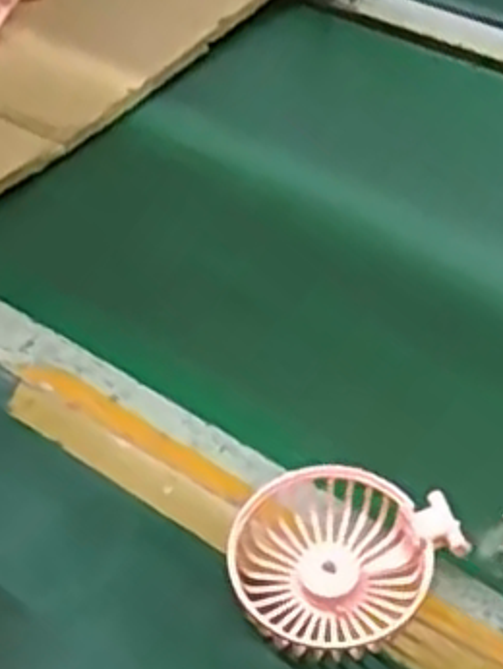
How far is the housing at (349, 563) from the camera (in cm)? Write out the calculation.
Edge pixels: (226, 547), (471, 547)
True span ≈ 11.4 cm
Apparent span = 471 - 226 = 245 px
Focal length ≈ 1140 px
Distance = focal length * true span / apparent span = 1140 * 11.4 / 245 = 53.0 cm
